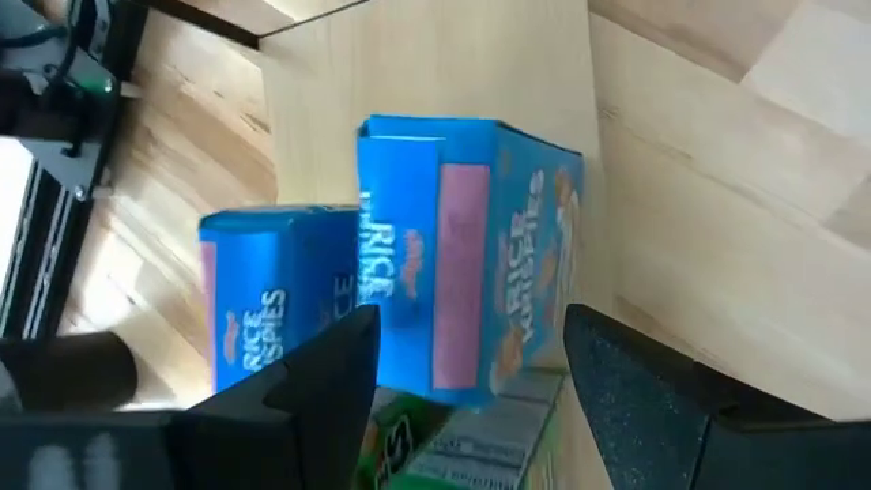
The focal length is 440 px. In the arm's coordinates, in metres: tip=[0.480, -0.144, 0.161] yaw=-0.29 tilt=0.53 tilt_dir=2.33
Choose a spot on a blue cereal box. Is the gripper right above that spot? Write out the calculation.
Blue cereal box: at (470, 185)
Where the gripper would land: (479, 324)
Error right in the image ≈ -0.003 m
Error up in the image ≈ 0.034 m
Image right, in the arm's axes = (cos(yaw), sin(yaw)) = (cos(-0.29), sin(-0.29)) = (0.958, -0.286)
Image up, in the arm's axes = (-sin(yaw), cos(yaw)) = (0.286, 0.958)
Move = error right × image right + error up × image up = -0.003 × (0.958, -0.286) + 0.034 × (0.286, 0.958) = (0.007, 0.033) m
Target = tip + move = (0.480, -0.144) + (0.007, 0.033) = (0.487, -0.111) m
Length of the move = √(0.007² + 0.033²) = 0.034 m
Lined up (within 0.02 m)? 0.034 ≥ 0.02, so no
